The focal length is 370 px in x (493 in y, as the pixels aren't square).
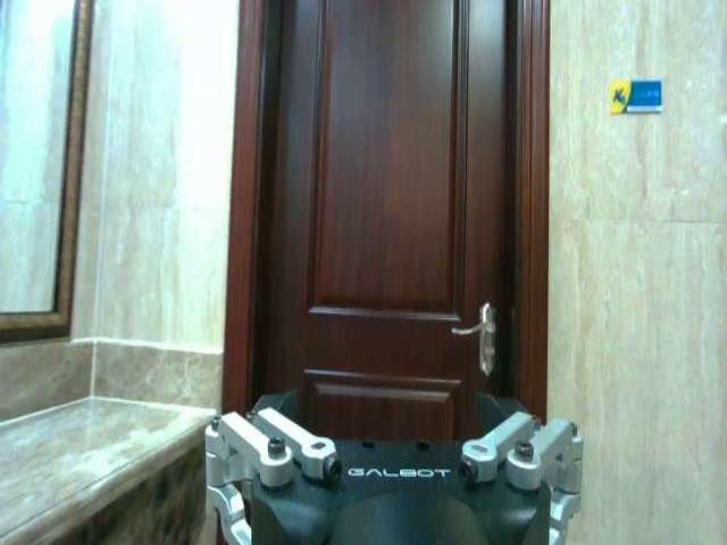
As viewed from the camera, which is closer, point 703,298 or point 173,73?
point 703,298

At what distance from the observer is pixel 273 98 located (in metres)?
1.073

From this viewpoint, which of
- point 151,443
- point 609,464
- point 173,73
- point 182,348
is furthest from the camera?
point 173,73

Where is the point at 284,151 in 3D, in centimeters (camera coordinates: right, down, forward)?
(-25.6, -28.3, 109.9)

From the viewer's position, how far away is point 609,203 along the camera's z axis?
92.0cm

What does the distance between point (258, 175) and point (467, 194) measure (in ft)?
1.925

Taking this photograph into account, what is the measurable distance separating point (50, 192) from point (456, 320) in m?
1.140

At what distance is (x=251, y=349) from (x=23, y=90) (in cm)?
83.4

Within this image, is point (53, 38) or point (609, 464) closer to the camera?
point (609, 464)

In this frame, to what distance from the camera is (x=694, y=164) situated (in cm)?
90.8

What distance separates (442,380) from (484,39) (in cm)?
74.6

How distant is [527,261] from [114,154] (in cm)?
118.2

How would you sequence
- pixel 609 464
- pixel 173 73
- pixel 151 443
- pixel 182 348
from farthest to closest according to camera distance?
pixel 173 73 > pixel 182 348 > pixel 609 464 > pixel 151 443

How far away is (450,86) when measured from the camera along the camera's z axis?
106.6cm

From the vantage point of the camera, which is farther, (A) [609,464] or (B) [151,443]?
(A) [609,464]

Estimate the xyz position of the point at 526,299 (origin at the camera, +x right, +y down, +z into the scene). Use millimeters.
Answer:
(386, 40, 907)

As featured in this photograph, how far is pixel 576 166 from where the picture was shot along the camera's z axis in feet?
3.058

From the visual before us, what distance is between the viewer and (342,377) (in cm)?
105.2

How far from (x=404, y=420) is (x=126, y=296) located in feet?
2.720

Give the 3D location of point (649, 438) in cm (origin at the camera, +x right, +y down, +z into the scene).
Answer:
(67.2, 29.1, 88.2)

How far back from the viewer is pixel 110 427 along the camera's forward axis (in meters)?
0.816

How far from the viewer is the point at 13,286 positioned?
3.357 feet

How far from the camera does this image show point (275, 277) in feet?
3.550
